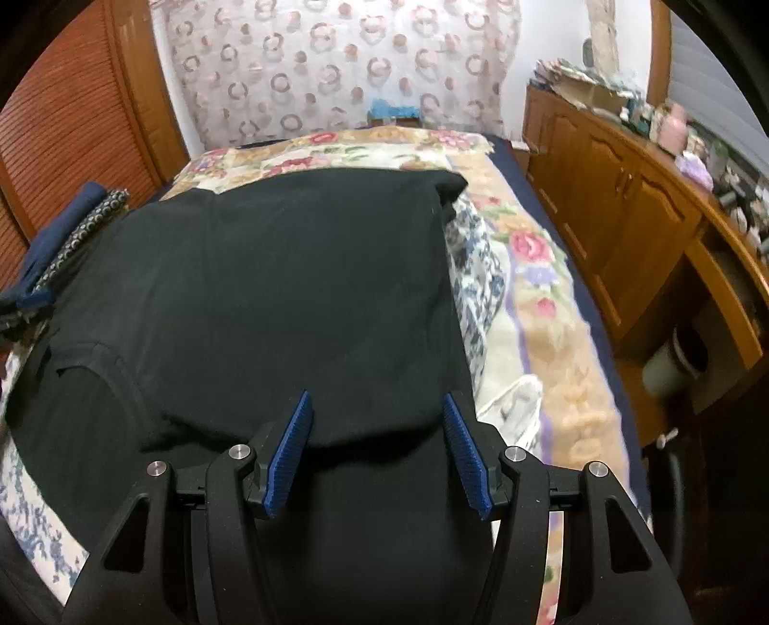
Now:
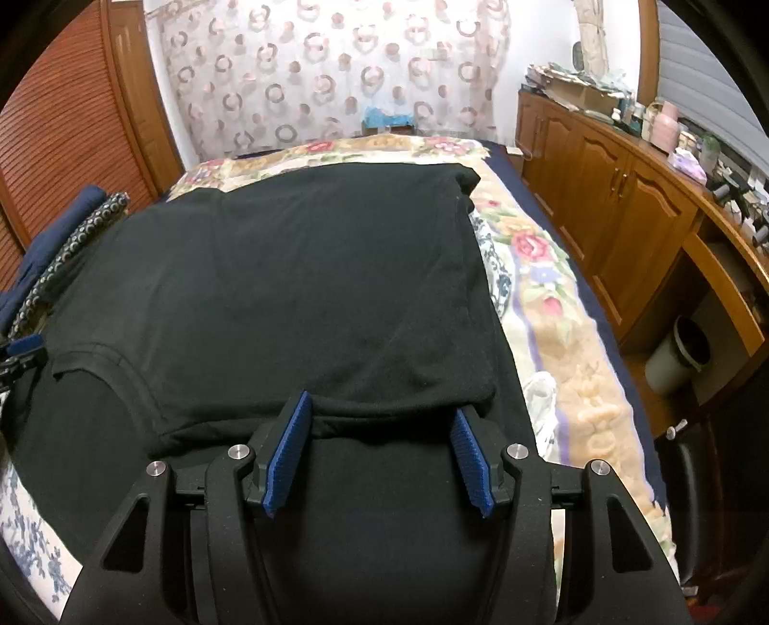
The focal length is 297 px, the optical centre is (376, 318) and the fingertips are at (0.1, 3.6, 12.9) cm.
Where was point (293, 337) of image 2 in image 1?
[266, 348]
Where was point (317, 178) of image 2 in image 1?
[303, 184]
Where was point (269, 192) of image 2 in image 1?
[258, 196]
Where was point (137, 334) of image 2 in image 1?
[132, 334]
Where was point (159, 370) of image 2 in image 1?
[151, 370]
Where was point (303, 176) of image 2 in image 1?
[291, 181]
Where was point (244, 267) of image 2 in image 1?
[230, 273]
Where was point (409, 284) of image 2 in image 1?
[373, 302]
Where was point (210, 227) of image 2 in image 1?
[201, 230]
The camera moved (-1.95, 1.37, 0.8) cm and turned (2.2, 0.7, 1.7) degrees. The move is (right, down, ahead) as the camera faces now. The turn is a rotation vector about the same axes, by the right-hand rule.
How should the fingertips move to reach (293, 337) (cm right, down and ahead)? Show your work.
In image 1: (266, 348)
Lens distortion: too large to triangulate
Depth by eye ~ 14.3 cm
Right of the camera = (x - centre x) * depth / focal length = (293 - 376) * 14.3 / 297 = -4.0 cm
Down from the camera = (y - centre y) * depth / focal length = (337 - 318) * 14.3 / 297 = 0.9 cm
From the fingertips = (right, down, depth) - fingertips = (-4.0, 0.9, 14.3) - (0.1, 3.6, 12.9) = (-4.1, -2.7, 1.4) cm
Would closing now pinch that exact spot? no
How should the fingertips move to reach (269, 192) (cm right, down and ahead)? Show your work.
In image 1: (258, 196)
Lens distortion: large, but it has little effect on this depth
Corrected for the turn = (258, 196) rotated by (-2.2, -0.7, -1.7) degrees = (252, 212)
Parallax in y = 212 - 192 = 20 px
Pixels from centre = 212 - 318 = -106 px
Depth = (focal length * move down - pixels from centre * move ahead) / parallax = (297 * 1.37 - (-106) * 0.8) / 20 = (406.89 - (-84.8)) / 20 = 491.69 / 20 = 24.6 cm
Right of the camera ~ -9.9 cm
Down from the camera ~ -11.7 cm
From the fingertips = (right, down, depth) - fingertips = (-9.9, -11.7, 24.6) - (0.1, 3.6, 12.9) = (-10.0, -15.3, 11.7) cm
Would closing now pinch that exact spot? no
